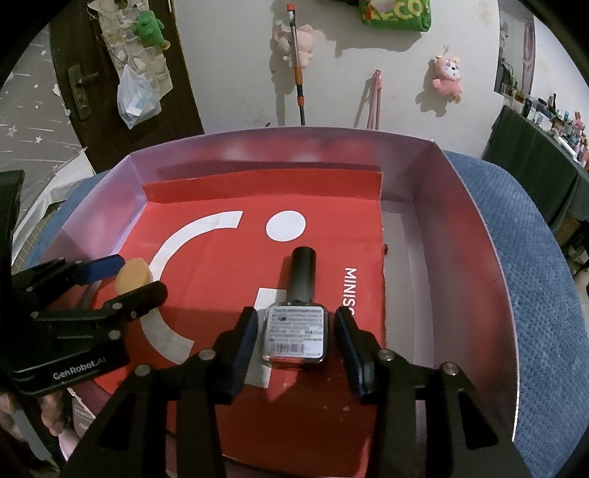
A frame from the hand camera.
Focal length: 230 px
(1) Report the depth value at the point at (252, 193).
Solution: 8.0 inches
(2) Next, the distance between the point at (252, 193) and the point at (271, 196).
Solution: 0.7 inches
(3) What's the range from the camera to the point at (110, 327)?
Solution: 3.5 inches
(4) Find out if the point at (420, 147) is farther than 10 inches from the camera
(yes/no)
Solution: no
